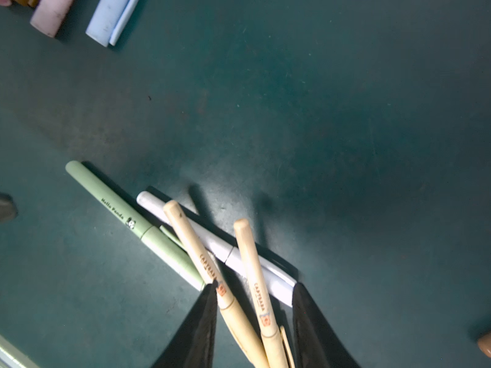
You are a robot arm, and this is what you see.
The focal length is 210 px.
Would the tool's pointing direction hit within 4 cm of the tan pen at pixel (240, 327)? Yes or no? No.
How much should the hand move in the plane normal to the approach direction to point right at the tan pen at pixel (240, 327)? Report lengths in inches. Left by 0.3 in and down by 2.7 in.
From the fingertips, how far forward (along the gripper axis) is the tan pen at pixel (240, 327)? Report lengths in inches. Approx. 1.0 in.
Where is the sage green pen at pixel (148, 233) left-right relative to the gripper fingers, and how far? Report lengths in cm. Left by 7.7 cm.
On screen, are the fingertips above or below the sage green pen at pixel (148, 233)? Below.
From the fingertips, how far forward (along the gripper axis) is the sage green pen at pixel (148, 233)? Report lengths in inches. Approx. 2.3 in.
